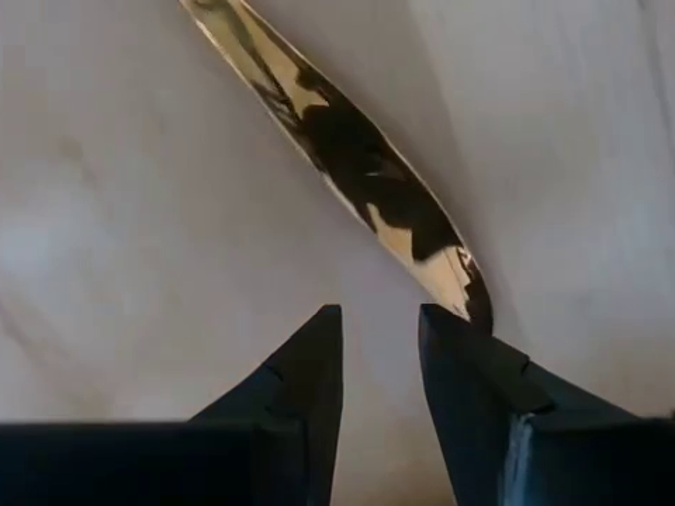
Input: Tell me if the point at <641, 291> is beyond 7.7 centimetres from the camera. Answer yes or no.
Output: yes
Input: Tell me the distance from the viewpoint to the point at <322, 97>.
Output: The depth is 11.5 centimetres.
Input: Measure how far the point at <641, 291> and the point at <117, 44> are from each other.
Output: It's about 15.7 centimetres.
Input: The point at <544, 139> is how far from the camera?
Output: Roughly 11.5 centimetres.
Input: For the log: distance between the point at <571, 189> and the point at <544, 139>?
Output: Estimated: 1.5 centimetres.
